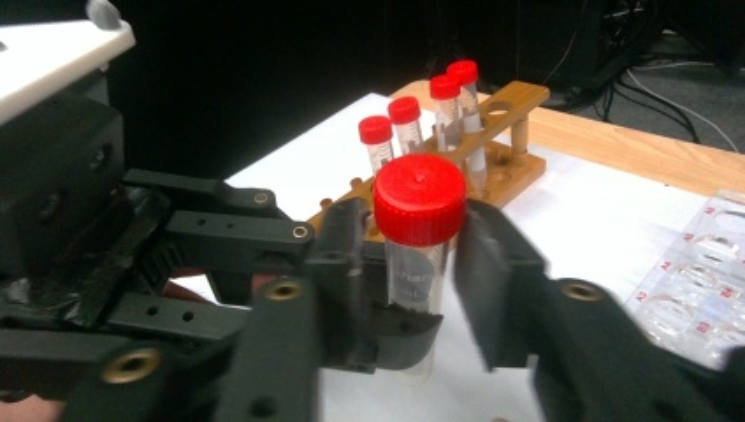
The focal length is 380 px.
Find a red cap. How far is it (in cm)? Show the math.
Location: (420, 181)
Edges: (375, 200), (464, 200)
Apparent span = 464 - 375 = 89 px
True span ~ 1.9 cm
Distance = focal length * true span / apparent span = 380 * 1.9 / 89 = 8.1 cm
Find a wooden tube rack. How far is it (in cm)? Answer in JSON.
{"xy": [515, 167], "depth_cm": 35.4}
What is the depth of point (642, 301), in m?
0.18
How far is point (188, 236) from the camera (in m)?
0.12
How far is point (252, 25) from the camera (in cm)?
102.1
